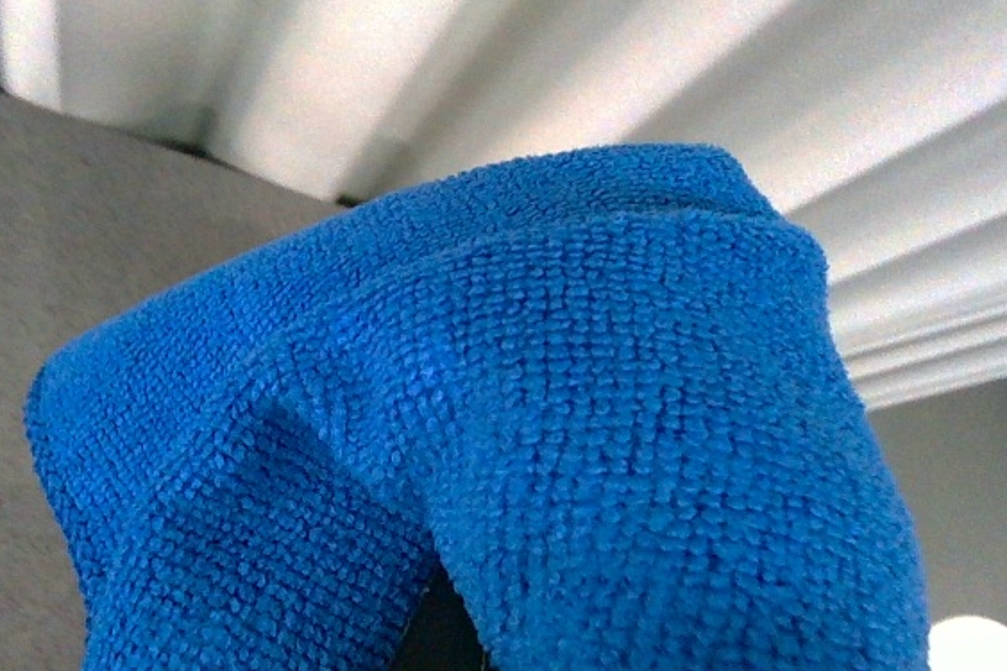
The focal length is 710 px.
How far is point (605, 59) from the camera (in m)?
0.440
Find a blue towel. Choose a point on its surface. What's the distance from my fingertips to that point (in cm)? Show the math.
Where the fingertips would meet: at (491, 526), depth ≈ 10.0 cm
Blue towel: at (580, 466), depth ≈ 6.9 cm
Forward = object depth − fingertip depth = 6.9 − 10.0 = -3.1 cm
Right of the fingertips ≈ 0.6 cm
Down from the fingertips ≈ -1.3 cm
Total distance = √(forward² + right² + down²) = √((-3.1)² + 0.6² + (-1.3)²) = 3.4 cm
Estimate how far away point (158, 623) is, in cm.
8.1
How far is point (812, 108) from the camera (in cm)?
47.3
